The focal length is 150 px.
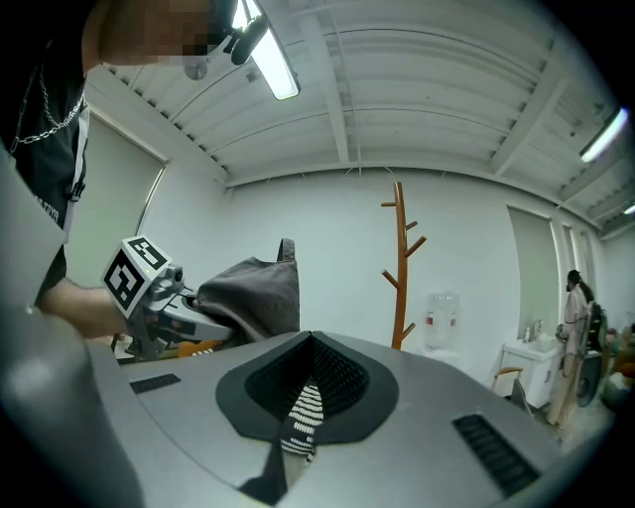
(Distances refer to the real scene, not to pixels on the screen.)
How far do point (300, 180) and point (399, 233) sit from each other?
1.465 meters

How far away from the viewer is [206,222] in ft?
5.886

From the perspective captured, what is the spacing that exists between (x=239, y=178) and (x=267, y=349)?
226.6 cm

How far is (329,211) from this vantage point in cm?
145.3

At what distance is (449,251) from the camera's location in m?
1.100

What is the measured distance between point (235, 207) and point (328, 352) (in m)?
2.166

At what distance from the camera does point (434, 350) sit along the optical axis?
994mm

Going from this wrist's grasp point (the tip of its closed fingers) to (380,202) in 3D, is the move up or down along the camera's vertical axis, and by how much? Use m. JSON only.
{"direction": "up", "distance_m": 0.551}

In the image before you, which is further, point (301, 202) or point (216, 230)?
point (216, 230)

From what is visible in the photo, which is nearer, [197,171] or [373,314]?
[373,314]

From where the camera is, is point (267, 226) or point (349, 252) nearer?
point (349, 252)

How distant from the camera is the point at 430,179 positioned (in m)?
1.235

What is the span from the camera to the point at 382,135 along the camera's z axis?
3.719 ft

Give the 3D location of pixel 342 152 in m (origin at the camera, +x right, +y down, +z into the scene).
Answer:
(0.241, -0.978, 1.258)

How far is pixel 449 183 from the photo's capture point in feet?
3.841

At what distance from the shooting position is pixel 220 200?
6.293 feet

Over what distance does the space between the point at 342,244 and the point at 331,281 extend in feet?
1.151

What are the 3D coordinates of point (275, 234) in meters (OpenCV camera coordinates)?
(-0.453, -0.216, 1.571)

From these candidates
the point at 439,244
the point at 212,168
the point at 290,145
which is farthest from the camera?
the point at 212,168

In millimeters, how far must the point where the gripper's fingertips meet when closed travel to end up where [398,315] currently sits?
473

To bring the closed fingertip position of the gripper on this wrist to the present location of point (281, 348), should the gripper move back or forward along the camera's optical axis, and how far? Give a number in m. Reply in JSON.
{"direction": "back", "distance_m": 0.030}

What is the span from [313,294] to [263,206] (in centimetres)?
115.8

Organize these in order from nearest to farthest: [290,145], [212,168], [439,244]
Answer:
[439,244] → [290,145] → [212,168]

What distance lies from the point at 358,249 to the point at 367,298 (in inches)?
17.17

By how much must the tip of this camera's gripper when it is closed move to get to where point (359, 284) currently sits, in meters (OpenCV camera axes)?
(0.375, 0.205, 1.163)

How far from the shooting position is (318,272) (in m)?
1.381

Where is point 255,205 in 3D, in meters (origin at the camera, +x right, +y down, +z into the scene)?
(-0.763, -0.603, 1.722)
